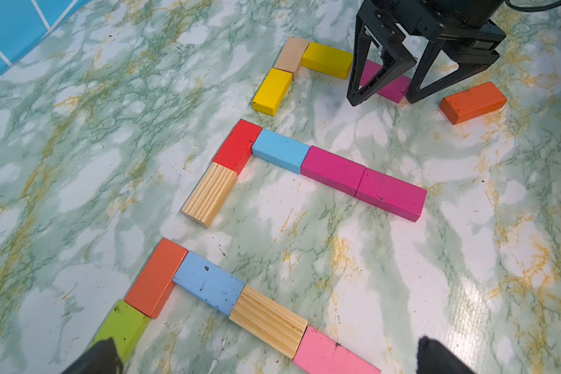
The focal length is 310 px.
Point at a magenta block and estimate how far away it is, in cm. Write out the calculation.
Pixel: (330, 168)
Edge pixels: (304, 158), (359, 181)
Size in pixels = √((359 - 304)² + (181 - 158)²) = 60 px
Actual size ≈ 5.8 cm
Distance from the camera = focal length · actual size / size in pixels = 310 · 5.8 / 60 = 30.0 cm
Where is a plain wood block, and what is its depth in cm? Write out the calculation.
Pixel: (256, 314)
Edge pixels: (236, 301), (300, 340)
Size in pixels = √((300 - 236)² + (340 - 301)²) = 75 px
Actual size ≈ 5.9 cm
Distance from the camera = focal length · actual size / size in pixels = 310 · 5.9 / 75 = 24.4 cm
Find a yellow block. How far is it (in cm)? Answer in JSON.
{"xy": [274, 89], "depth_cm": 37.9}
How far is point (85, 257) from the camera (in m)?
0.31
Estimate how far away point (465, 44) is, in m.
0.27
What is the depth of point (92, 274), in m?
0.30
